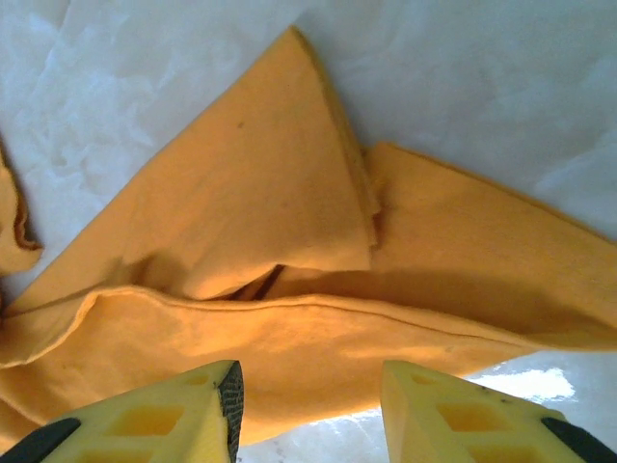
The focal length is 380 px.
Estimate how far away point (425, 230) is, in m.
0.15
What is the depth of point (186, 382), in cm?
7.8
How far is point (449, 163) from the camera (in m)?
0.14
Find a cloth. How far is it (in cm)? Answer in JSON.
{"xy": [292, 255], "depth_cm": 14.7}
